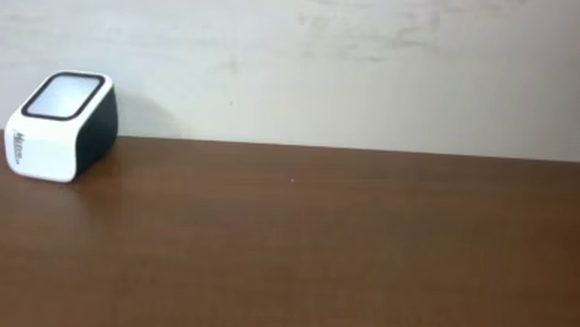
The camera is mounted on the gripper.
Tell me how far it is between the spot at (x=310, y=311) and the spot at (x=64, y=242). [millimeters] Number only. 225
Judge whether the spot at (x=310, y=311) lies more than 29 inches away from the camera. No
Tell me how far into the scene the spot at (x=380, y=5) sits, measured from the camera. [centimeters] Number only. 55.9
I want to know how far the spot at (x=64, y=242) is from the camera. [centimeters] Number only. 40.9
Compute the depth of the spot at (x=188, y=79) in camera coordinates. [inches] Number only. 23.6
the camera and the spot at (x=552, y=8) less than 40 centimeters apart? No
